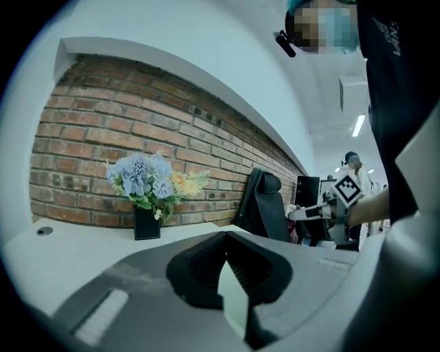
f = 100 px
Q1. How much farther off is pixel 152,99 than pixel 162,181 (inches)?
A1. 5.0

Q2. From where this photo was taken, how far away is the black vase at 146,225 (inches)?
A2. 10.6

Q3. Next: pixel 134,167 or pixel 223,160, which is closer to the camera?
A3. pixel 134,167

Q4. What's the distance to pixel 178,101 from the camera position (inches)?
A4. 15.4

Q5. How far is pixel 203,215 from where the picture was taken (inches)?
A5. 19.7

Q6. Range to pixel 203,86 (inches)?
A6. 15.7

